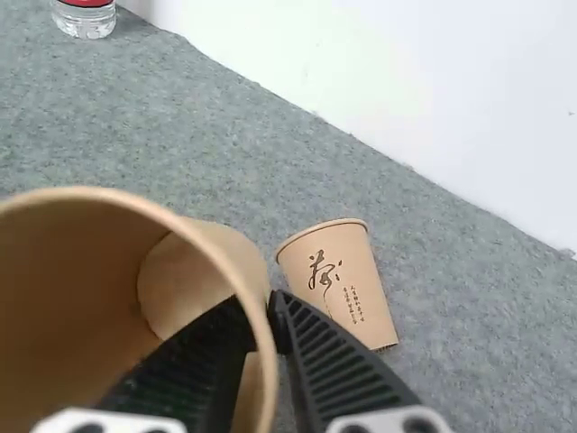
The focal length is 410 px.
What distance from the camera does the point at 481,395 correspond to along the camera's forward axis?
0.977 feet

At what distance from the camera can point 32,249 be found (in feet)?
0.389

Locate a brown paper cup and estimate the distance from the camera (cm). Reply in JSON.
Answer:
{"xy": [81, 298], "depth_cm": 15.1}

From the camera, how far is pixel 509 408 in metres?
0.297

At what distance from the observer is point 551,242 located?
1.469 ft

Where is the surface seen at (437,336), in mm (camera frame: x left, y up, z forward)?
(-109, -92, 315)

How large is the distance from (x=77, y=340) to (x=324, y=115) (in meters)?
0.380

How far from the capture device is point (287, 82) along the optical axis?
466mm

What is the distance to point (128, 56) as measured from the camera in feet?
1.435

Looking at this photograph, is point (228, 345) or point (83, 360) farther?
point (83, 360)

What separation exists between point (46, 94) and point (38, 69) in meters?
0.039

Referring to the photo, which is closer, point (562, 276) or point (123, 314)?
point (123, 314)

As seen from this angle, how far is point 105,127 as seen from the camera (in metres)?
0.368

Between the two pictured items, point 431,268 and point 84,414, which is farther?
point 431,268

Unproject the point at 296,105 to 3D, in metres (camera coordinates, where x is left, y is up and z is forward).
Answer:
(0.001, 0.132, 0.478)

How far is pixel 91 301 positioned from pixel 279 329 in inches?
3.30

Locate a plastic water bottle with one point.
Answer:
(87, 13)

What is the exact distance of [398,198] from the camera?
1.334ft

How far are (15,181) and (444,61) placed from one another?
38.3cm
